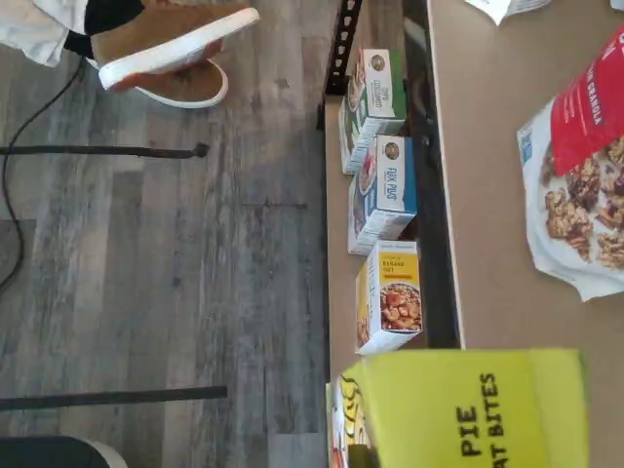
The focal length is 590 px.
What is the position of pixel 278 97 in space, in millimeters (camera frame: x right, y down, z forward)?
(-89, -309, 1242)

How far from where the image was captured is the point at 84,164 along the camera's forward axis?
1150mm

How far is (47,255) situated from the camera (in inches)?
42.45

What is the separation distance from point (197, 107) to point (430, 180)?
87.7 cm

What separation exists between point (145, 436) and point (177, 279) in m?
0.274

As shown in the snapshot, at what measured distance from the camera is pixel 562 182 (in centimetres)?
32.5

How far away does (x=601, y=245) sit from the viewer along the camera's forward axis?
0.309m

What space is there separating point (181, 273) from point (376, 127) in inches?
17.64

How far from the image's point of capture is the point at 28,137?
3.805 feet

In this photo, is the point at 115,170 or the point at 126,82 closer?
the point at 126,82

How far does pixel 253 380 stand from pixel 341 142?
0.463m

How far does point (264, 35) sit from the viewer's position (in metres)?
1.297

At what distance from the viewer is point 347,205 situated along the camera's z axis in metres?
1.083

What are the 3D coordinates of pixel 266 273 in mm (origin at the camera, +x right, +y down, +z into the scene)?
(-101, 54, 1101)

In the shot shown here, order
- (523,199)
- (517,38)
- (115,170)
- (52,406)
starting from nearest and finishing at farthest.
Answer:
(523,199), (517,38), (52,406), (115,170)

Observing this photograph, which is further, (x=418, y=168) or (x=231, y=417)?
(x=231, y=417)

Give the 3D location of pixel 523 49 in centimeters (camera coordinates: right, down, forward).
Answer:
(14.1, -13.6, 41.3)

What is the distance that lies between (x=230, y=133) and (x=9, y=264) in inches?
18.86

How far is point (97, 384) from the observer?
1006 millimetres

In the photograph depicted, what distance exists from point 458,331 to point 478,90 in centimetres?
16.5

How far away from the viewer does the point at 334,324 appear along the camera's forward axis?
1007 mm

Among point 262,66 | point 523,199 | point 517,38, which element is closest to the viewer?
point 523,199

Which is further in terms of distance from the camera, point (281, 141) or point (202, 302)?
point (281, 141)
